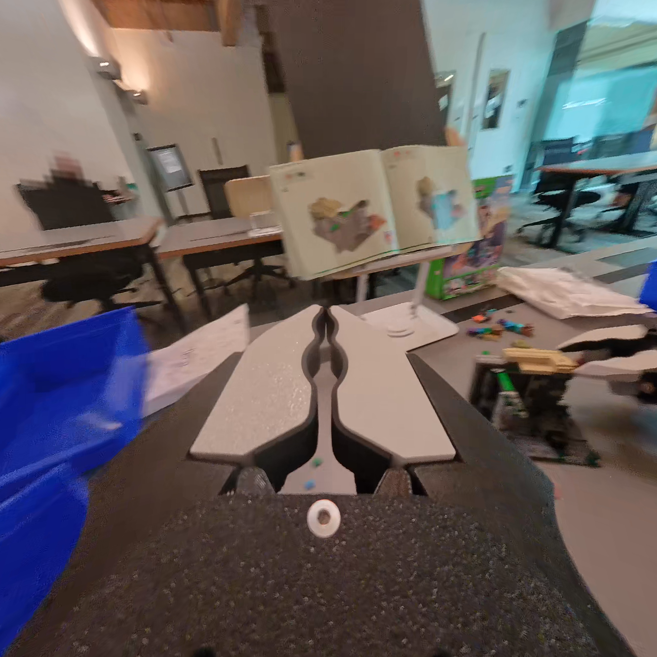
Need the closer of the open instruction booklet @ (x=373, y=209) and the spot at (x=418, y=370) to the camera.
That would be the spot at (x=418, y=370).

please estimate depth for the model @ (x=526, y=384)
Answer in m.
0.372 m, roughly.

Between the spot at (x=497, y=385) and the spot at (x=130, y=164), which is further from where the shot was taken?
The farther one is the spot at (x=130, y=164).

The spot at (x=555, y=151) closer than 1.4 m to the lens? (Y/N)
N.

